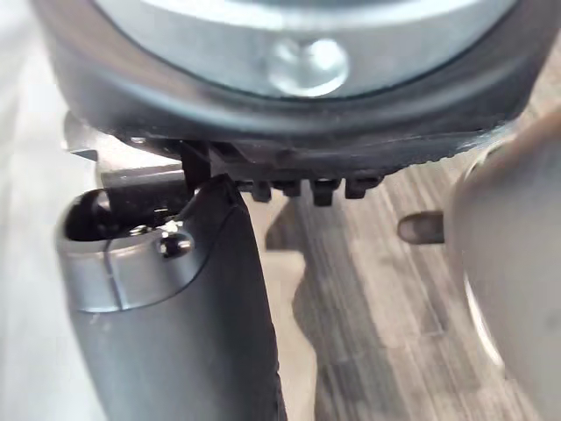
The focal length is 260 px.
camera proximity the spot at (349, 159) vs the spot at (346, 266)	spot at (349, 159)
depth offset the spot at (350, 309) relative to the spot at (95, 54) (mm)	537
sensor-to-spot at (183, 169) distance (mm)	60
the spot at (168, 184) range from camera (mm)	60
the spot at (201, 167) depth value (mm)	64
